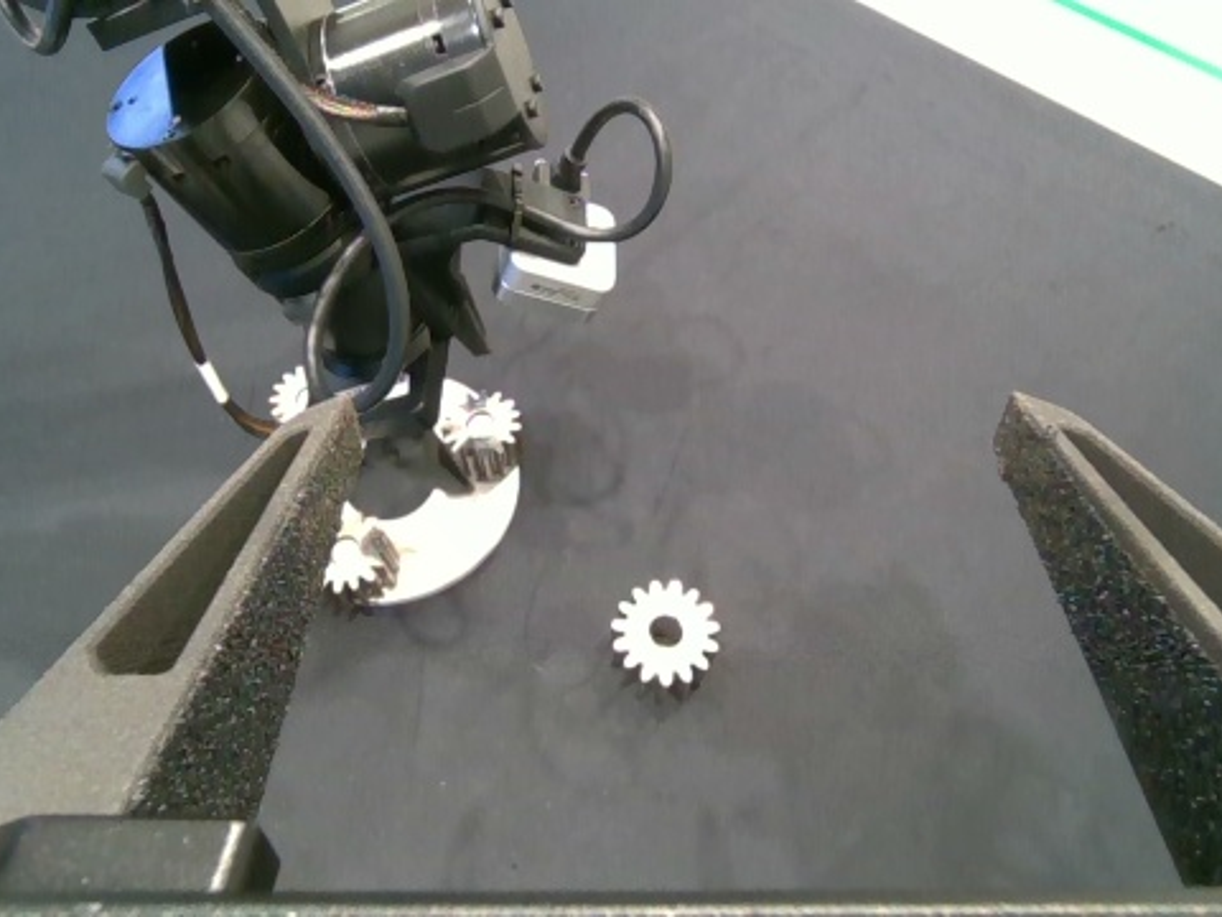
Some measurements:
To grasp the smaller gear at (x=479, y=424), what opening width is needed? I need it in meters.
0.040 m.
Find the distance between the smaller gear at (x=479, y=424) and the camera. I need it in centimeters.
44.2 cm.
